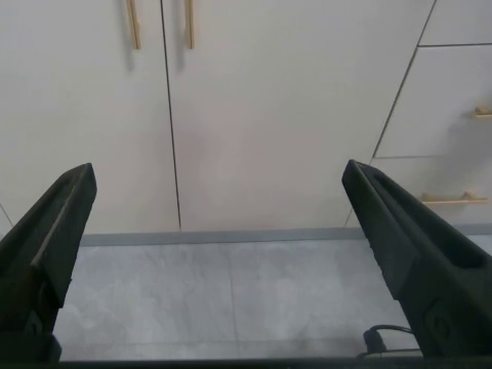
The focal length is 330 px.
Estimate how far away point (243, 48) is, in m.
0.536
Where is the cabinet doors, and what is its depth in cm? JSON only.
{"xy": [281, 113], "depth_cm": 62.2}
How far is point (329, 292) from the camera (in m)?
0.842
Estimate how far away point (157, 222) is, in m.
0.825
